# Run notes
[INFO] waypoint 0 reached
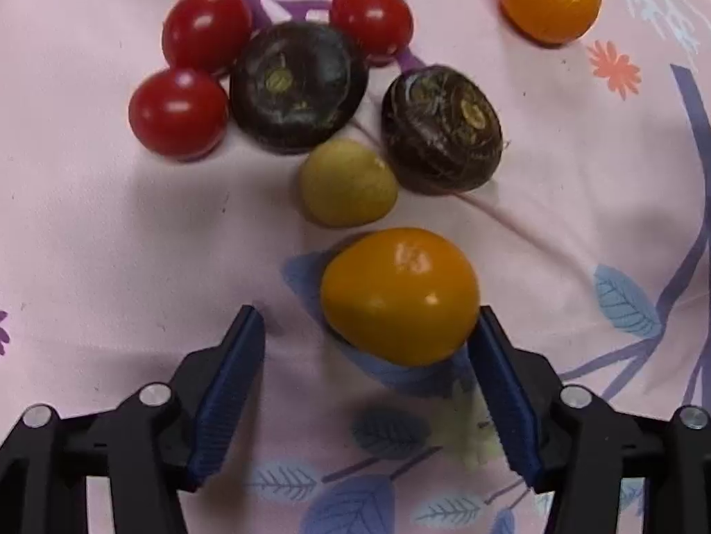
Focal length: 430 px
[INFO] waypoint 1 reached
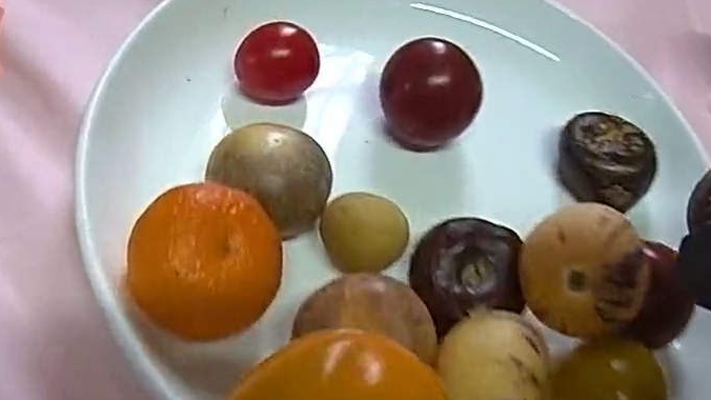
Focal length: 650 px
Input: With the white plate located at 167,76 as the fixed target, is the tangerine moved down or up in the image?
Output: Up
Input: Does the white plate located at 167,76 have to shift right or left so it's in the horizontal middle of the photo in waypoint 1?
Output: Right
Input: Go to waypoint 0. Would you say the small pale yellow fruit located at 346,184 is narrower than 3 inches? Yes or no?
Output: Yes
